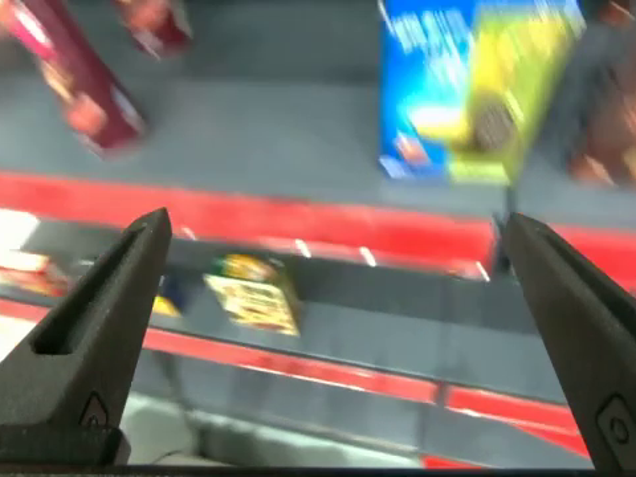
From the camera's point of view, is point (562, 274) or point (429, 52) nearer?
point (562, 274)

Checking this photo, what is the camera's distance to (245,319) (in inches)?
27.17

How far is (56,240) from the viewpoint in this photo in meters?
0.872

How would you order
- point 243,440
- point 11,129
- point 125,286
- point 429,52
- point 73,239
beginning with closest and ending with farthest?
point 125,286
point 429,52
point 11,129
point 73,239
point 243,440

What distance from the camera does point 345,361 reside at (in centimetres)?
65.4

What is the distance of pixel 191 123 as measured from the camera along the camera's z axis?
38.9 centimetres

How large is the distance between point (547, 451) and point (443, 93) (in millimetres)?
888

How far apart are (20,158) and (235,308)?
359 mm

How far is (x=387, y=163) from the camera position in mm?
304

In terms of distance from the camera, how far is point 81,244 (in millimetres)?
855

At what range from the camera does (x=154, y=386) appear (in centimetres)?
118.9

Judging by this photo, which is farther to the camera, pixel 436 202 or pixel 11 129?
pixel 11 129

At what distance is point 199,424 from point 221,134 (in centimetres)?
98.1

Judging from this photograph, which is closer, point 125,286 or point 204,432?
point 125,286

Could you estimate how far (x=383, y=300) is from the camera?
698mm

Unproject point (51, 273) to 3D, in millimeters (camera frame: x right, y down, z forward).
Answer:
(-482, 63, 764)

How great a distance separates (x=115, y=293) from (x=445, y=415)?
966 mm

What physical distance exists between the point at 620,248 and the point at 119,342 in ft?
0.946

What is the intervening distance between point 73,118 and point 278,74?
0.186 meters

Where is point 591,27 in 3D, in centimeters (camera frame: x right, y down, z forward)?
(23.5, -18.2, 37.5)

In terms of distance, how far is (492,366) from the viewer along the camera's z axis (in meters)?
0.621

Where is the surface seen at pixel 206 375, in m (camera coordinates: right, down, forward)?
(-0.293, 0.357, 1.115)

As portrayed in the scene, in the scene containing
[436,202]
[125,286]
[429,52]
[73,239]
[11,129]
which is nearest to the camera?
[125,286]
